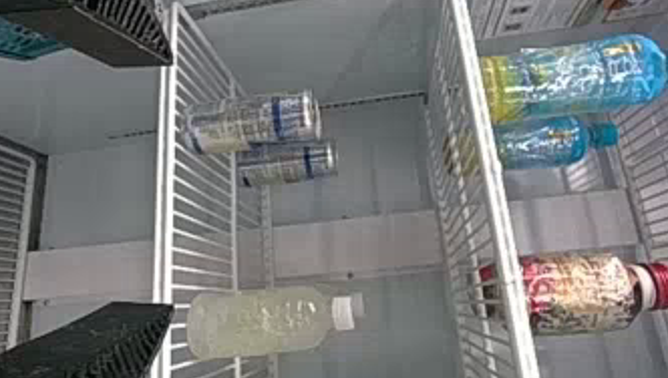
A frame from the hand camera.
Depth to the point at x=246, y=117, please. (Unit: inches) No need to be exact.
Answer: 17 in.
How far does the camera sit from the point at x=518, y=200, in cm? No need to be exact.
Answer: 69 cm.
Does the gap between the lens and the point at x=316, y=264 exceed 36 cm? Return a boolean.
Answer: True
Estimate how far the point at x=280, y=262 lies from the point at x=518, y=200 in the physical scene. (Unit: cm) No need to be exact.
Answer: 39 cm.
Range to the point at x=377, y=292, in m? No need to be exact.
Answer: 0.68 m.
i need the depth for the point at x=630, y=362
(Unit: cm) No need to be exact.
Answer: 61 cm.
